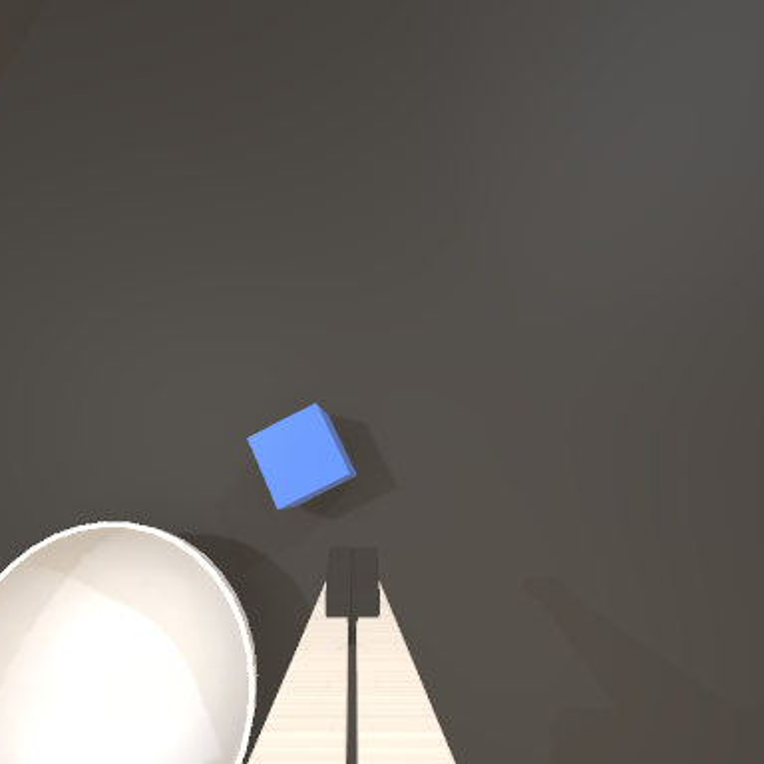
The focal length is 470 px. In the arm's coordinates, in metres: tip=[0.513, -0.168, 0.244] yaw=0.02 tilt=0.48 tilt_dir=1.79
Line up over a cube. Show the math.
Cube: at (301, 456)
Spot straight below the gripper: (376, 522)
Offset right in the picture ≈ -0.042 m
Offset up in the picture ≈ 0.041 m
Picture right, in the arm's axes = (cos(yaw), sin(yaw)) = (cos(0.02), sin(0.02)) = (1.000, 0.020)
Picture up, in the arm's axes = (-sin(yaw), cos(yaw)) = (-0.020, 1.000)
Move = offset right × picture right + offset up × picture up = -0.042 × (1.000, 0.020) + 0.041 × (-0.020, 1.000) = (-0.043, 0.040) m
Target = tip + move = (0.513, -0.168) + (-0.043, 0.040) = (0.470, -0.128) m
Distance to move = √((-0.043)² + 0.040²) = 0.059 m
Lined up before moving (within 0.02 m)? 0.059 ≥ 0.02, so no
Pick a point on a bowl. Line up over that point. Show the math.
Bowl: at (104, 657)
Spot straight below the gripper: (376, 522)
Offset right in the picture ≈ -0.178 m
Offset up in the picture ≈ -0.085 m
Picture right, in the arm's axes = (cos(yaw), sin(yaw)) = (cos(0.02), sin(0.02)) = (1.000, 0.020)
Picture up, in the arm's axes = (-sin(yaw), cos(yaw)) = (-0.020, 1.000)
Move = offset right × picture right + offset up × picture up = -0.178 × (1.000, 0.020) + (-0.085) × (-0.020, 1.000) = (-0.176, -0.089) m
Target = tip + move = (0.513, -0.168) + (-0.176, -0.089) = (0.337, -0.257) m
Distance to move = √((-0.176)² + (-0.089)²) = 0.197 m
Lined up before moving (within 0.02 m)? 0.197 ≥ 0.02, so no
